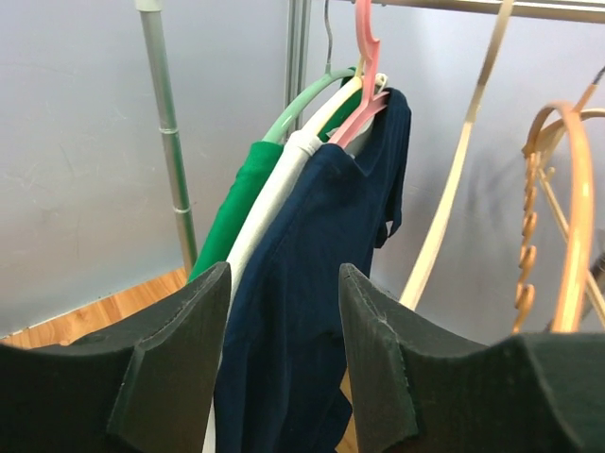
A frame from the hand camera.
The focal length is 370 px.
Euclidean distance to the navy garment near (280, 401) from fingertips: 0.159 m
